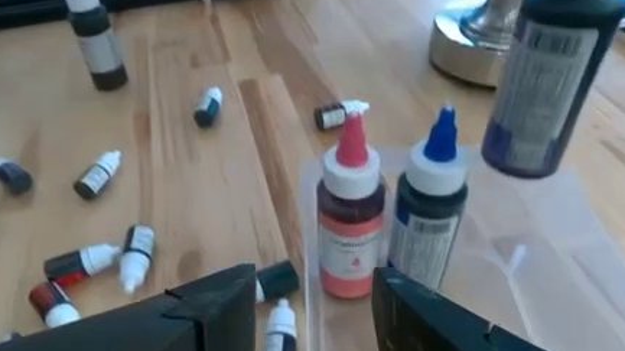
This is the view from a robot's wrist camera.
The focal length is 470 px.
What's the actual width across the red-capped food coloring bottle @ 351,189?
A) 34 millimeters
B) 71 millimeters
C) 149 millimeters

A) 34 millimeters

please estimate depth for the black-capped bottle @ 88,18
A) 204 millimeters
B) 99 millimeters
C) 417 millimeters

C) 417 millimeters

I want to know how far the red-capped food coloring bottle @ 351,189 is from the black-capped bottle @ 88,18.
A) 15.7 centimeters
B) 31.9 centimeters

B) 31.9 centimeters

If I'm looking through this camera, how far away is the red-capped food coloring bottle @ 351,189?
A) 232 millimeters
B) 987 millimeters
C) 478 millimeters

A) 232 millimeters

